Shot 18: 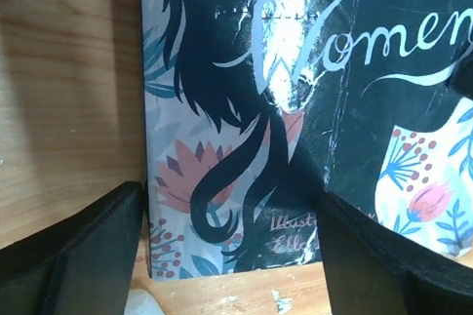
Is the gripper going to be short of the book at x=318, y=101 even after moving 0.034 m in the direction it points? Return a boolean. false
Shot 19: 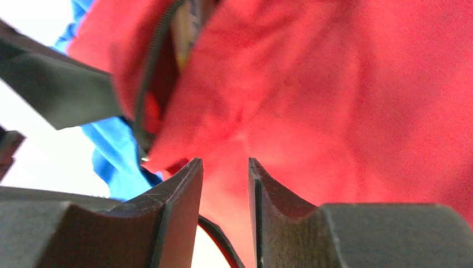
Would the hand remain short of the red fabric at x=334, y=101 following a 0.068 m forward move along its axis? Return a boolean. false
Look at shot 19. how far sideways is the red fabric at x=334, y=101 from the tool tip right 0.070 m
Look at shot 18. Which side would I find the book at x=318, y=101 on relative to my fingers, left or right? right
